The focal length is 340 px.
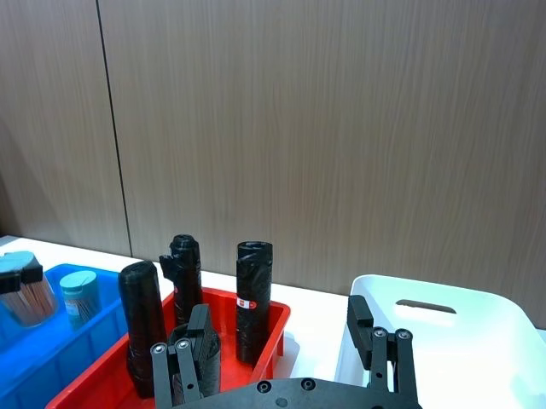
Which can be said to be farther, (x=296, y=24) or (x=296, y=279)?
(x=296, y=279)

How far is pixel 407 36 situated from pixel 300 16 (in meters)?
0.159

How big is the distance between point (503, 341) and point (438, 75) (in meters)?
0.361

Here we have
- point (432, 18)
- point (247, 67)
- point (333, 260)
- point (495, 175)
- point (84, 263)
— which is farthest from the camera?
point (84, 263)

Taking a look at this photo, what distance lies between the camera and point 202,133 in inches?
24.01

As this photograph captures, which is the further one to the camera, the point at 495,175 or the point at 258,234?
the point at 258,234

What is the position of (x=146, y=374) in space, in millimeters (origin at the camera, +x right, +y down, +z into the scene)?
(-145, 197, 386)

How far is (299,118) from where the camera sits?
550 mm

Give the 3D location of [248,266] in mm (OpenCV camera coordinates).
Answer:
(-28, 76, 415)

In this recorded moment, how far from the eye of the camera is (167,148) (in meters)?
0.640

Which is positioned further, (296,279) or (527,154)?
(296,279)

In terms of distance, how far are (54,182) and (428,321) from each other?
789 millimetres

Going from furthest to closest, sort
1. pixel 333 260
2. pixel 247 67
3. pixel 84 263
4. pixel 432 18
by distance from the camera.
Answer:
1. pixel 84 263
2. pixel 333 260
3. pixel 247 67
4. pixel 432 18

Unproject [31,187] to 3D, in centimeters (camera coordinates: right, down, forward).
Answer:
(-55.8, -4.0, 77.4)

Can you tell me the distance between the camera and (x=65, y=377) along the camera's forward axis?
0.390 meters

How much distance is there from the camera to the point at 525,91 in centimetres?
44.8

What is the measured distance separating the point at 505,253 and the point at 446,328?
0.172 metres

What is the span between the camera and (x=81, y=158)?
2.319 feet

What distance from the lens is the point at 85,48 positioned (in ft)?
2.048

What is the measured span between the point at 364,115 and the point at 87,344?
0.500m

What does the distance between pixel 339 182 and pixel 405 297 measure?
0.682 feet

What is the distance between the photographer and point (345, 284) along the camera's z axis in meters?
0.616

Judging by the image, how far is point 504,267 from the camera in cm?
52.2
